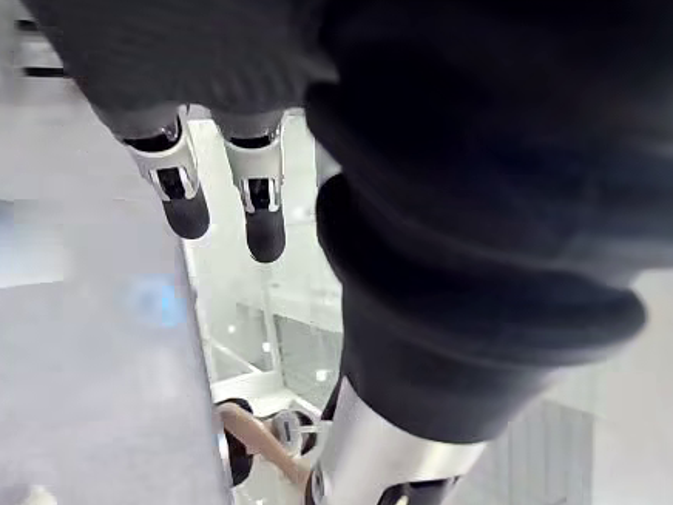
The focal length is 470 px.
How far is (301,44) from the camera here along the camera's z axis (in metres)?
0.080

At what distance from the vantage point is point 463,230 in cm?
7.3

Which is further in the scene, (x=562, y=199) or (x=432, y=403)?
(x=432, y=403)

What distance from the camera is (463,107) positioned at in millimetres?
68

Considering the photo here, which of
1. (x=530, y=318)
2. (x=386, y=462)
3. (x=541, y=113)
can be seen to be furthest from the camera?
(x=386, y=462)

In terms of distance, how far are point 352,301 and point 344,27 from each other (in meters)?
0.049

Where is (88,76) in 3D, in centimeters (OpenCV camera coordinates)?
(-4.6, -3.2, 9.2)

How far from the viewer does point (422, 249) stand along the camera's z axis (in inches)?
3.31

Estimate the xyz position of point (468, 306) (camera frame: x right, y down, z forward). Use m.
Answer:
(0.024, 0.010, 0.086)

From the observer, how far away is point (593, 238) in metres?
0.072

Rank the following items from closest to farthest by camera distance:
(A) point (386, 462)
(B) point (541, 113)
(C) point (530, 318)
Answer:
(B) point (541, 113)
(C) point (530, 318)
(A) point (386, 462)

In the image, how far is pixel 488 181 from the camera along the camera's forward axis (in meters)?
0.069

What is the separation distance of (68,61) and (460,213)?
2.96 inches

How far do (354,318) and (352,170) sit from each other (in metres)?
0.036

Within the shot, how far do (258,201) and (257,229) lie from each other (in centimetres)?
3.4

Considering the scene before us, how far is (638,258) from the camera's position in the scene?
77 mm

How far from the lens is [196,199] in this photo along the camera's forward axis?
7.44 inches

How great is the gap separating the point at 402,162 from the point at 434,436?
7.9cm

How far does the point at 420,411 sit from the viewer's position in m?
0.114

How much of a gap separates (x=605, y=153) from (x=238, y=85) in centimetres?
6.3

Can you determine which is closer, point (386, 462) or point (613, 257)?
point (613, 257)

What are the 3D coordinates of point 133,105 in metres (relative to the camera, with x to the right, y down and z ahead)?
(-0.041, -0.029, 0.100)
